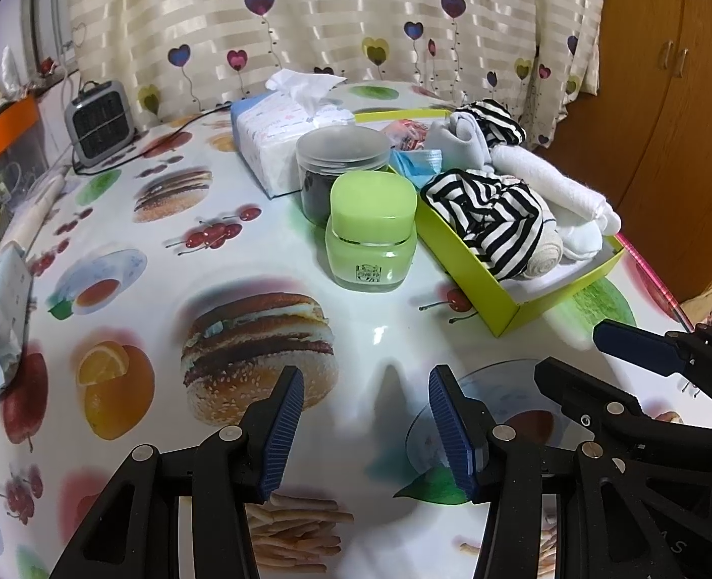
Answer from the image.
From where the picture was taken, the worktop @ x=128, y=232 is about 24 centimeters away.
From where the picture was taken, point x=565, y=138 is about 78 centimeters away.
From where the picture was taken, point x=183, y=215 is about 25 centimeters away.
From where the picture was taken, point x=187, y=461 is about 7 centimeters away.
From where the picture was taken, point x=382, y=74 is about 62 centimeters away.
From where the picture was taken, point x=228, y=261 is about 21 centimeters away.
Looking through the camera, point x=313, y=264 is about 21 centimeters away.
